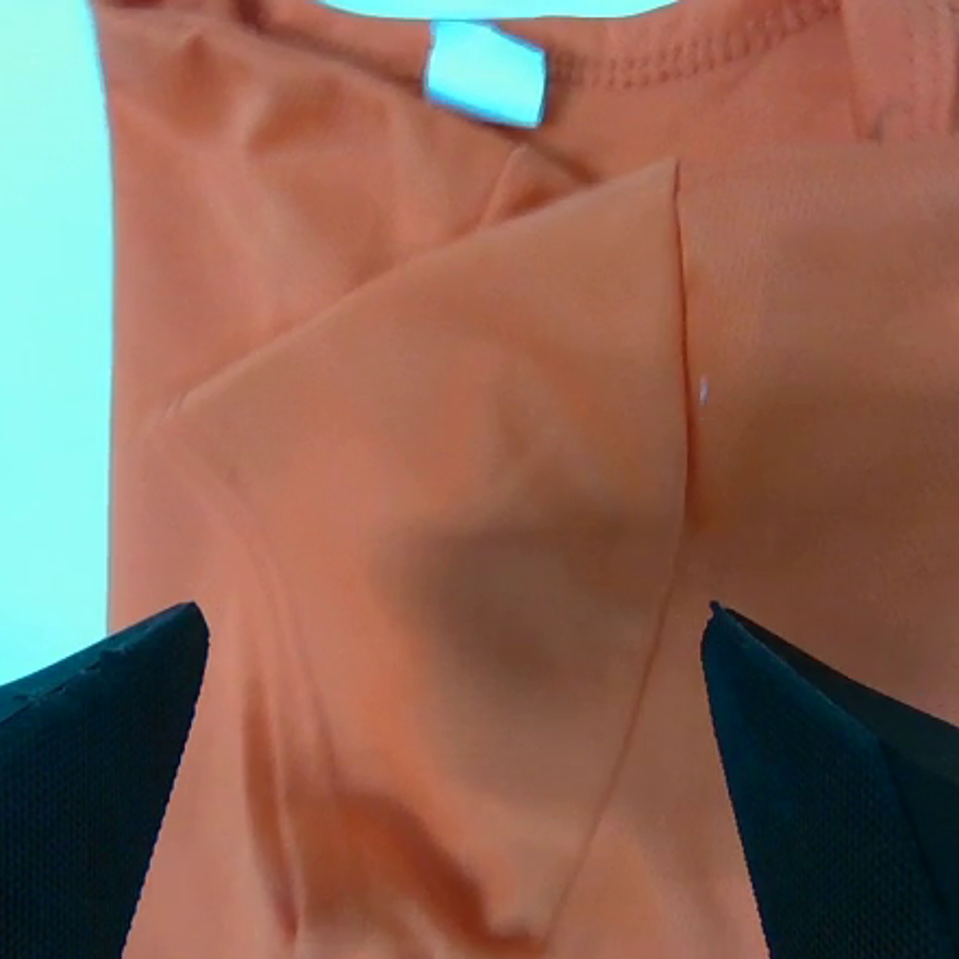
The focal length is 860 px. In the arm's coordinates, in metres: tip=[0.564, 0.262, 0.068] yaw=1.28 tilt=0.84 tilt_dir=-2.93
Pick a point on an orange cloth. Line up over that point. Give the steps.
Orange cloth: pixel (777, 335)
Where the gripper would land: (544, 580)
Gap right in the image: about 0.046 m
Gap up in the image: about 0.049 m
Image right, in the arm's axes = (cos(yaw), sin(yaw)) = (cos(1.28), sin(1.28)) = (0.287, 0.958)
Image up, in the arm's axes = (-sin(yaw), cos(yaw)) = (-0.958, 0.287)
Move = gap right * image right + gap up * image up = 0.046 * (0.287, 0.958) + 0.049 * (-0.958, 0.287) = (-0.034, 0.058) m
Goal = tip + move = (0.564, 0.262) + (-0.034, 0.058) = (0.530, 0.320) m
Length of the move = sqrt((-0.034)^2 + 0.058^2) = 0.067 m
Lined up to begin with (within 0.02 m)? 0.067 >= 0.02, so no
